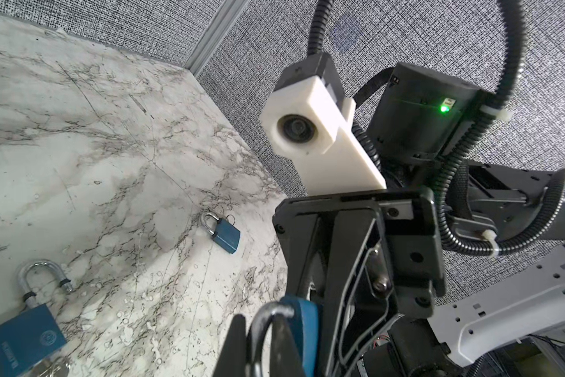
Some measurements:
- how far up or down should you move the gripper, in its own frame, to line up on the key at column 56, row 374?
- Down 11.1 centimetres
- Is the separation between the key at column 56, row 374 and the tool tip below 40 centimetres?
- Yep
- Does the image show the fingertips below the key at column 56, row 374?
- Nope
